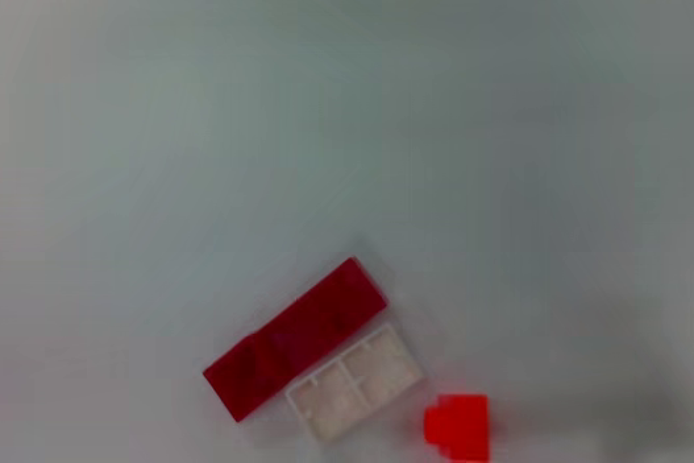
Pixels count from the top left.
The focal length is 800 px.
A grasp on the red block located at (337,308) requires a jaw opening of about 0.6 inches.
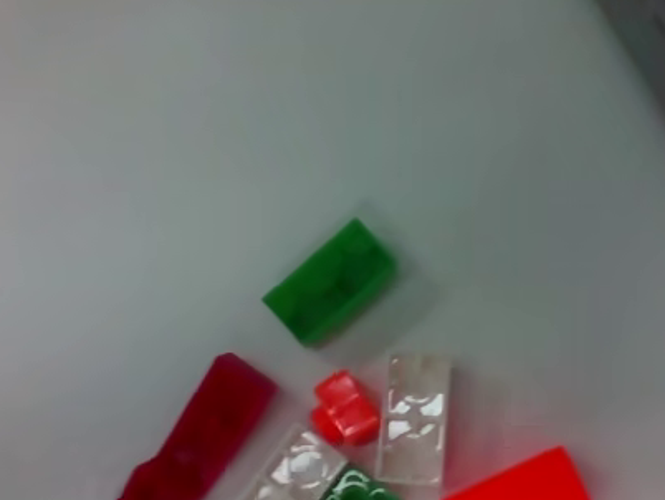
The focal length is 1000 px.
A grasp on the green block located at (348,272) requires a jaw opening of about 0.8 inches.
